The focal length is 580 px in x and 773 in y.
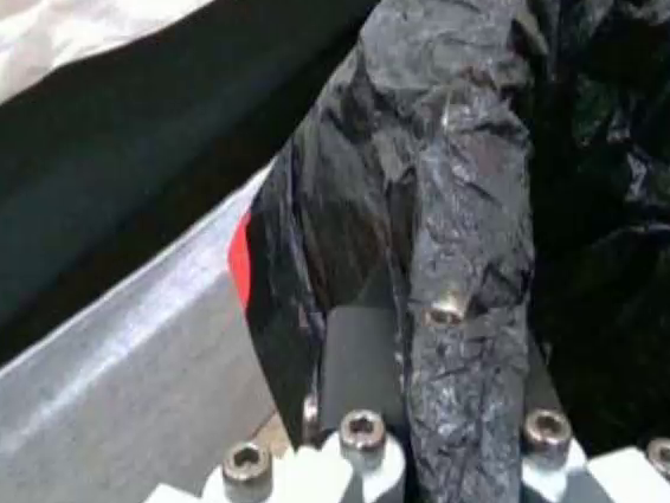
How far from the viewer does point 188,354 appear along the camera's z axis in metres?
0.450

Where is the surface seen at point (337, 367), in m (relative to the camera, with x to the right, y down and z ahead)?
(0.001, 0.016, 0.107)

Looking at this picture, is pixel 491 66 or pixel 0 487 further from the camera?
pixel 0 487

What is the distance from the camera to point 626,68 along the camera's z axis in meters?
0.155

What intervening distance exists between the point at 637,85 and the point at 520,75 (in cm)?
6.1

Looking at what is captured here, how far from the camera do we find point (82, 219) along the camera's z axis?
15.41 inches

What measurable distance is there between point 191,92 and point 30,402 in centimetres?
19.9

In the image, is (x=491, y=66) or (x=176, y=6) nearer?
(x=491, y=66)

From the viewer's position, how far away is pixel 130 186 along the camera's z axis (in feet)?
1.371

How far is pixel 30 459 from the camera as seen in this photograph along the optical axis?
36.6 cm

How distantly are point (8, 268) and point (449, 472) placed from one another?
347 millimetres

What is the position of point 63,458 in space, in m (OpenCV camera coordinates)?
(-0.180, 0.103, 0.385)

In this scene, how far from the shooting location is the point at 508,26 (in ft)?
0.402

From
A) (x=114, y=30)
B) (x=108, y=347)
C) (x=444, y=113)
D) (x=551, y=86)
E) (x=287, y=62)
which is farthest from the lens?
(x=287, y=62)

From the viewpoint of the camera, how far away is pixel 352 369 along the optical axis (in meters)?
0.106

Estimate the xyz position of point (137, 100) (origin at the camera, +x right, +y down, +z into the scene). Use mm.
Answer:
(-135, -77, 409)

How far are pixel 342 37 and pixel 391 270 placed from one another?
1.768 feet

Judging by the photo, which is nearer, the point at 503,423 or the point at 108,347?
the point at 503,423

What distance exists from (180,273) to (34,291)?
0.102 meters

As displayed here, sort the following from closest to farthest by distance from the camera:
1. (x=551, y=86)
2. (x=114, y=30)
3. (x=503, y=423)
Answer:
(x=503, y=423)
(x=551, y=86)
(x=114, y=30)

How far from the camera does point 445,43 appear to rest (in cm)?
12.0

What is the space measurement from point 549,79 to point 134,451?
386 mm

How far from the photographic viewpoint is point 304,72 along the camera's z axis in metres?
0.575
